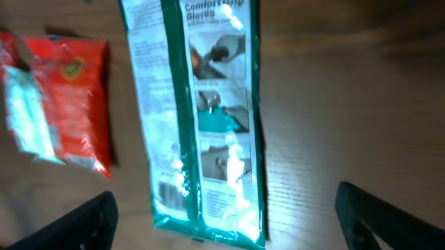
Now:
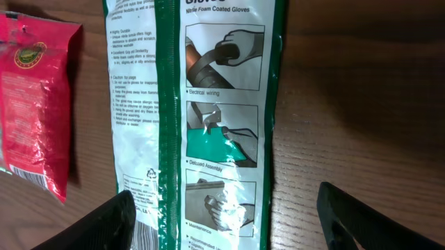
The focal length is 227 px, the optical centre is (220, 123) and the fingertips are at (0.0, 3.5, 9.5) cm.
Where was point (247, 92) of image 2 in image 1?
[237, 80]
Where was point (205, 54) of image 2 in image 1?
[204, 55]
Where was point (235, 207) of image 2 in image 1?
[236, 162]
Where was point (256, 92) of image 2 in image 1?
[243, 79]
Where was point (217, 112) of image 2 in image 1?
[218, 96]
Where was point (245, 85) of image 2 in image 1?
[235, 75]
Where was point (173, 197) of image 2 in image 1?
[192, 162]
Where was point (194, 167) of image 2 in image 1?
[205, 138]
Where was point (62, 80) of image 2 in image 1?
[98, 85]
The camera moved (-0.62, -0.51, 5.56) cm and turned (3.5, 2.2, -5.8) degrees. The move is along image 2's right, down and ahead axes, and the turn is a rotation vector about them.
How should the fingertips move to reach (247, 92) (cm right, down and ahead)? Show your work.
In image 1: (237, 80)
Lens distortion: small
With the camera's turn undone = (237, 80) rotated by (-3.5, -2.2, 5.8) degrees = (232, 96)
Disparity in x = 232 − 247 = -15 px
Pixels from centre = 232 − 220 = 12 px
Depth = (focal length × move right − pixels from centre × move ahead) / disparity = (227 × (-0.62) − 12 × 5.56) / (-15) = (-140.74 − 66.72) / (-15) = -207.46 / (-15) = 13.8 cm
Right of the camera = (x − centre x) × depth / focal length = (247 − 220) × 13.8 / 227 = 1.6 cm
Down from the camera = (y − centre y) × depth / focal length = (92 − 123) × 13.8 / 227 = -1.9 cm
From the fingertips = (right, down, depth) − fingertips = (1.6, -1.9, 13.8) − (0.0, 3.5, 9.5) = (1.6, -5.4, 4.3) cm
Between the fingers? no
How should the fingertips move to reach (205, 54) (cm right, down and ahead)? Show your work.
In image 1: (204, 55)
Lens distortion: small
With the camera's turn undone = (204, 55) rotated by (-3.5, -2.2, 5.8) degrees = (202, 68)
Disparity in y = 68 − 54 = 14 px
Pixels from centre = 68 − 123 = -55 px
Depth = (focal length × move down − pixels from centre × move ahead) / disparity = (227 × (-0.51) − (-55) × 5.56) / 14 = (-115.77 − (-305.8)) / 14 = 190.03 / 14 = 13.6 cm
Right of the camera = (x − centre x) × depth / focal length = (205 − 220) × 13.6 / 227 = -0.9 cm
Down from the camera = (y − centre y) × depth / focal length = (54 − 123) × 13.6 / 227 = -4.1 cm
From the fingertips = (right, down, depth) − fingertips = (-0.9, -4.1, 13.6) − (0.0, 3.5, 9.5) = (-0.9, -7.6, 4.1) cm
Between the fingers? no
